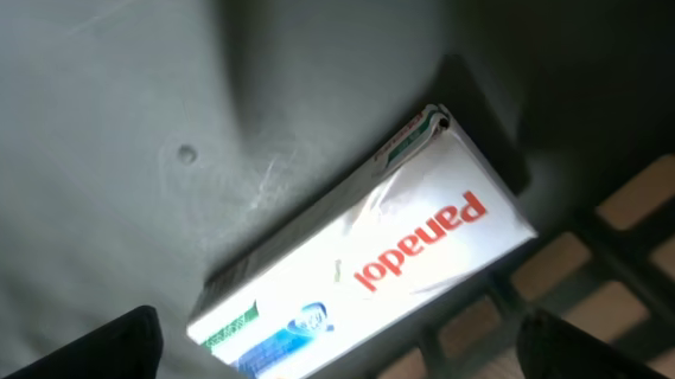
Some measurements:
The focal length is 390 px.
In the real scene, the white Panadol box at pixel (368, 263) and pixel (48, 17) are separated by 12.6 centimeters, point to point.
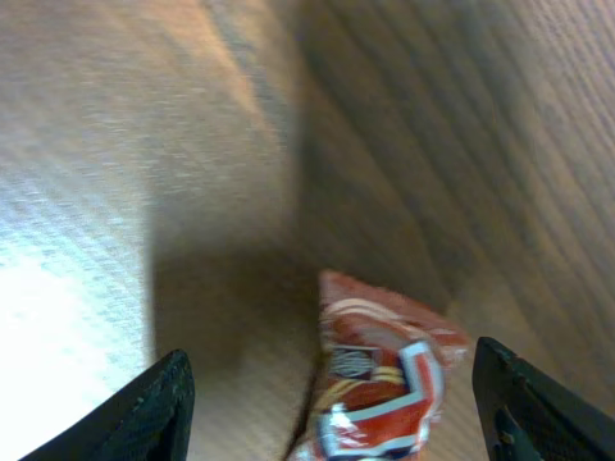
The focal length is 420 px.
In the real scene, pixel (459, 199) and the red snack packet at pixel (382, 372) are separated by 6.4 centimeters, point to point.
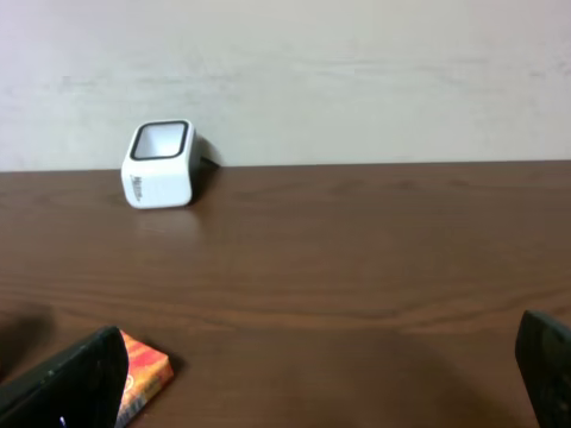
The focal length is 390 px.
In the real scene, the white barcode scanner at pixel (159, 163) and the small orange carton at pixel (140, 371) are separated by 29.0 centimeters, point to point.
